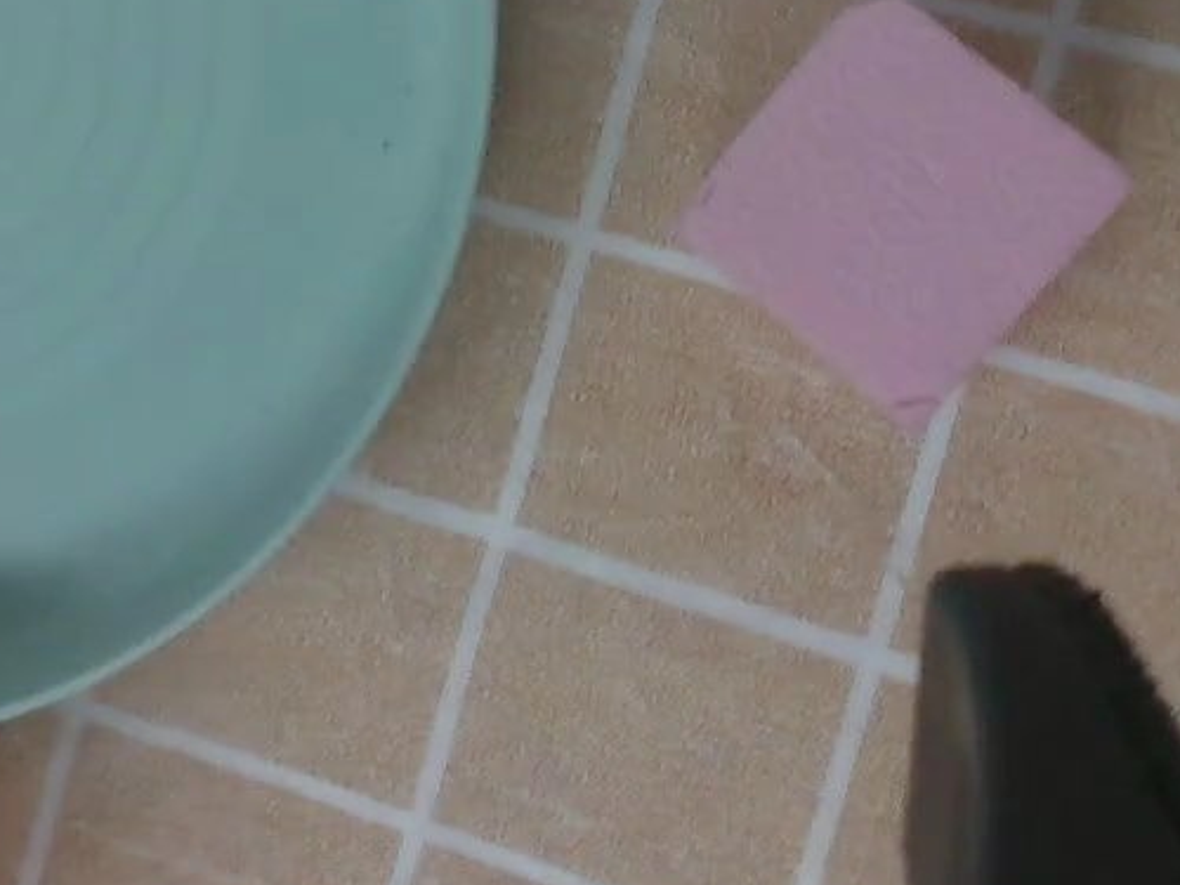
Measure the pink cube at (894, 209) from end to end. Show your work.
Actual size ≈ 3.5 cm
Endpoints: (795, 330), (1005, 77)
Apparent size = √((1005 - 795)² + (330 - 77)²) = 329 px
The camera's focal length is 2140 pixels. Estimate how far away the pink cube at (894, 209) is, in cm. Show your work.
Depth = focal length · actual size / apparent size = 2140 · 3.5 / 329 = 22.8 cm
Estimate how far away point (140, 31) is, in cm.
28.3
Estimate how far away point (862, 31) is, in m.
0.230
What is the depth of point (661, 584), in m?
0.268
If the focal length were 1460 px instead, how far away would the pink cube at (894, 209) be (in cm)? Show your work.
Depth = focal length · actual size / apparent size = 1460 · 3.5 / 329 = 15.5 cm
